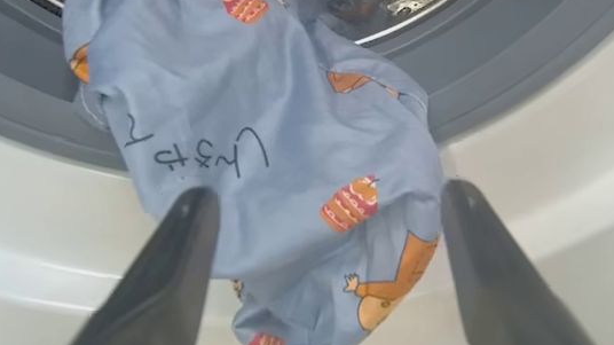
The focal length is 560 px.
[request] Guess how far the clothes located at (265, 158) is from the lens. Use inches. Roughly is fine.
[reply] 8 inches
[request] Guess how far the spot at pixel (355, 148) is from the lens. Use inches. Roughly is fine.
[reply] 7 inches
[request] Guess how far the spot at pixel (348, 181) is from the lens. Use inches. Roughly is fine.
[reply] 7 inches
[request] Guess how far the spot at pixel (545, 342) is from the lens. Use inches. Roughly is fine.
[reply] 3 inches
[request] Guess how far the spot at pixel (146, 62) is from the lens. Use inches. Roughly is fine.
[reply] 7 inches
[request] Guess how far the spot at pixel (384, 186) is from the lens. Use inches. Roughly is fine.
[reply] 7 inches
